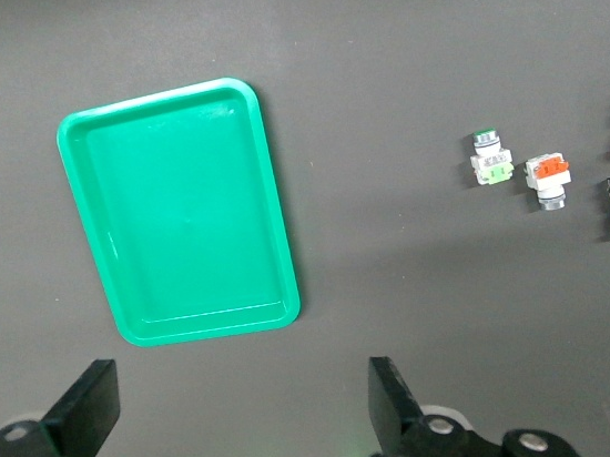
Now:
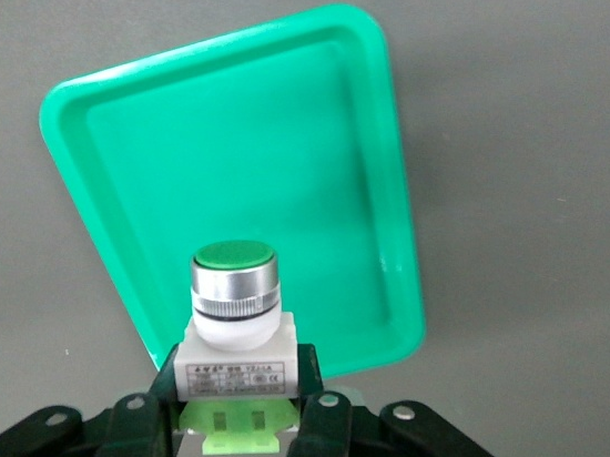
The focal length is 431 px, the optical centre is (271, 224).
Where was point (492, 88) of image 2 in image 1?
[340, 133]
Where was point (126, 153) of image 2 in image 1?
[109, 160]
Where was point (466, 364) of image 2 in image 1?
[346, 343]
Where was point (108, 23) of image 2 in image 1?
[105, 83]
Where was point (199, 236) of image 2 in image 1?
[150, 220]
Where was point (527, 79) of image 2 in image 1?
[363, 128]
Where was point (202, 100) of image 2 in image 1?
[156, 130]
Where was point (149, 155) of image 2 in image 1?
[122, 163]
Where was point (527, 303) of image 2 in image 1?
[387, 295]
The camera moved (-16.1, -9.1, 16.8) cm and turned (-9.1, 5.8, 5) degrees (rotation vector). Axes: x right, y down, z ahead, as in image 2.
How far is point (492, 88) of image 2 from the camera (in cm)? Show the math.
Match in image 1: (340, 133)
Lens distortion: small
With the camera's turn undone = (340, 133) rotated by (9.1, -5.8, -5) degrees = (287, 56)
Disparity in x = 287 - 492 = -205 px
Pixels from centre = 287 - 271 = 16 px
Depth = (focal length * move right - pixels from centre * move ahead) / disparity = (431 * (-16.1) - 16 * 16.8) / (-205) = (-6939.1 - 268.8) / (-205) = -7207.9 / (-205) = 35.2 cm
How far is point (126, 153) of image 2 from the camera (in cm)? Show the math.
Match in image 1: (109, 160)
Lens distortion: small
With the camera's turn undone = (109, 160) rotated by (9.1, -5.8, -5) degrees = (41, 101)
Disparity in x = 41 - 126 = -85 px
Pixels from centre = 41 - 271 = -230 px
Depth = (focal length * move right - pixels from centre * move ahead) / disparity = (431 * (-16.1) - (-230) * 16.8) / (-85) = (-6939.1 - (-3864)) / (-85) = -3075.1 / (-85) = 36.2 cm
